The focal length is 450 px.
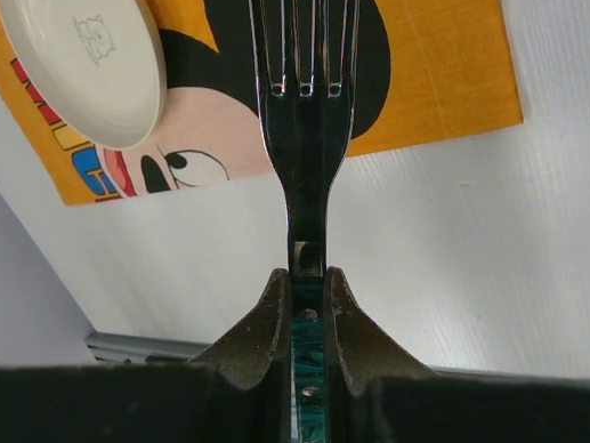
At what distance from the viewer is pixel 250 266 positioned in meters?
0.469

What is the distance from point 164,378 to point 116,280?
677 millimetres

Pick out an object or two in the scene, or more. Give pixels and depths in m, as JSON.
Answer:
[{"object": "fork", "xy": [306, 150], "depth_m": 0.116}]

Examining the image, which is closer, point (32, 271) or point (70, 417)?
point (70, 417)

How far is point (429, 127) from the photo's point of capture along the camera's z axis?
0.283 m

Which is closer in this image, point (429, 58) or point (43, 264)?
point (429, 58)

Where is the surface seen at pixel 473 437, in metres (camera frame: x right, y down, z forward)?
(0.012, 0.015, 0.030)

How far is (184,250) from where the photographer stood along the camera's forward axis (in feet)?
1.712

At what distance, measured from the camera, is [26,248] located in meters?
0.798

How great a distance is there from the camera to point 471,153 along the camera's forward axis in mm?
278

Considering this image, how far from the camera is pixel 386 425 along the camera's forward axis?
0.102 feet

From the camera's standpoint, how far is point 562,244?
27.8 cm

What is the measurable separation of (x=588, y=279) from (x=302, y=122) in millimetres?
260

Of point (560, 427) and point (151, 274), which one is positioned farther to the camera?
point (151, 274)

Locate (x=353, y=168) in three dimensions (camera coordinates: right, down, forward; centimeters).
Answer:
(4.4, -4.0, 33.5)

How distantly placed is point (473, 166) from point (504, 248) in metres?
0.065

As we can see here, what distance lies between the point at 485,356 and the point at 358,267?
0.418 feet

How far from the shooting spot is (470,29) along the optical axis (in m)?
0.239
